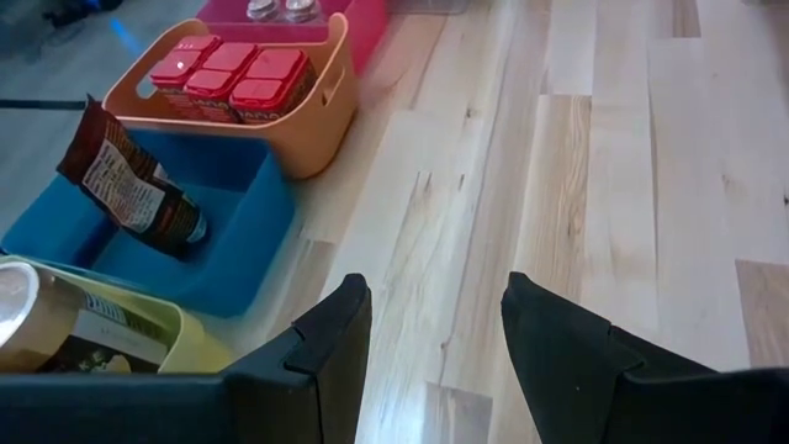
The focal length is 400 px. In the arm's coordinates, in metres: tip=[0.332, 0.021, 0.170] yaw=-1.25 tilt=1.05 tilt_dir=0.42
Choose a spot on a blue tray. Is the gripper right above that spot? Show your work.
Blue tray: pixel (247, 267)
Where the gripper would land: (465, 431)
Error right in the image ~ -0.141 m
Error up in the image ~ 0.105 m
Image right, in the arm's axes = (cos(yaw), sin(yaw)) = (cos(-1.25), sin(-1.25)) = (0.315, -0.949)
Image up, in the arm's axes = (-sin(yaw), cos(yaw)) = (0.949, 0.315)
Move = error right * image right + error up * image up = -0.141 * (0.315, -0.949) + 0.105 * (0.949, 0.315) = (0.055, 0.167) m
Goal = tip + move = (0.332, 0.021) + (0.055, 0.167) = (0.387, 0.188) m
Length of the move = sqrt(0.055**2 + 0.167**2) = 0.176 m
Lined up (within 0.02 m)? 0.176 >= 0.02, so no
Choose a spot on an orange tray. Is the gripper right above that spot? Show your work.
Orange tray: pixel (323, 105)
Where the gripper would land: (465, 431)
Error right in the image ~ -0.088 m
Error up in the image ~ 0.233 m
Image right, in the arm's axes = (cos(yaw), sin(yaw)) = (cos(-1.25), sin(-1.25)) = (0.315, -0.949)
Image up, in the arm's axes = (-sin(yaw), cos(yaw)) = (0.949, 0.315)
Move = error right * image right + error up * image up = -0.088 * (0.315, -0.949) + 0.233 * (0.949, 0.315) = (0.193, 0.157) m
Goal = tip + move = (0.332, 0.021) + (0.193, 0.157) = (0.525, 0.178) m
Length of the move = sqrt(0.193**2 + 0.157**2) = 0.249 m
Lined up (within 0.02 m)? 0.249 >= 0.02, so no
